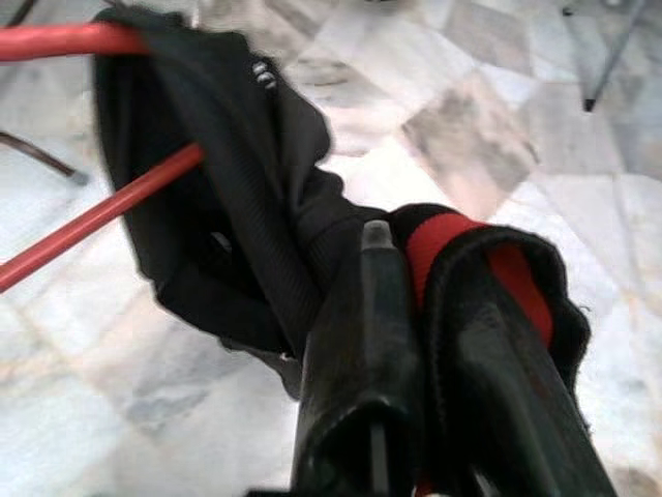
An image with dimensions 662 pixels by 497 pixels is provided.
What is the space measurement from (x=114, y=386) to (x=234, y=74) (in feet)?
2.472

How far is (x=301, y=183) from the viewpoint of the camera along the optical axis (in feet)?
0.395

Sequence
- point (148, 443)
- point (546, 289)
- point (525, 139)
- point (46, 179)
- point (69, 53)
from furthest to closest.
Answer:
point (525, 139)
point (46, 179)
point (148, 443)
point (69, 53)
point (546, 289)

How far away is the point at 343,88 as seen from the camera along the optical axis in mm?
1061

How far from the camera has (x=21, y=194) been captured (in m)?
0.840

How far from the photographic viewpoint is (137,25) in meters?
0.125

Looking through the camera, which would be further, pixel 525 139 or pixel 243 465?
pixel 525 139

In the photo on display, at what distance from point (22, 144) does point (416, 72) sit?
0.917 m

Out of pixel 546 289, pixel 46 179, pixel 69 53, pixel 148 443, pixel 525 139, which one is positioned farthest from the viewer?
pixel 525 139

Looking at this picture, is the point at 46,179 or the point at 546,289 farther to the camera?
the point at 46,179

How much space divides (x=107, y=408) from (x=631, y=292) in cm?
108.5

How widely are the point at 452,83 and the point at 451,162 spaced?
0.263m

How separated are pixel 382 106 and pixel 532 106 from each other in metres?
0.419

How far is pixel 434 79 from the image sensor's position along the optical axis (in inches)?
44.04

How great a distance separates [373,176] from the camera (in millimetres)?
957

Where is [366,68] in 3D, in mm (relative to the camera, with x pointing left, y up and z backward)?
(-93, 457, -1102)

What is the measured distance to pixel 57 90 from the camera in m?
0.945

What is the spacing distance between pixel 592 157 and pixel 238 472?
1088 mm

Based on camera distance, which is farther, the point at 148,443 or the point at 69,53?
the point at 148,443

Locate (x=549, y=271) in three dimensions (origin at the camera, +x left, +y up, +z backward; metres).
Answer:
(-0.039, -0.005, -0.073)

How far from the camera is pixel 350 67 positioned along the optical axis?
43.12 inches

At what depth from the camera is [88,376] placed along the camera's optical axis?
0.723 meters

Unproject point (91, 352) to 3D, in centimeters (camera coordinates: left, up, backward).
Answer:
(42.7, -19.6, -73.9)
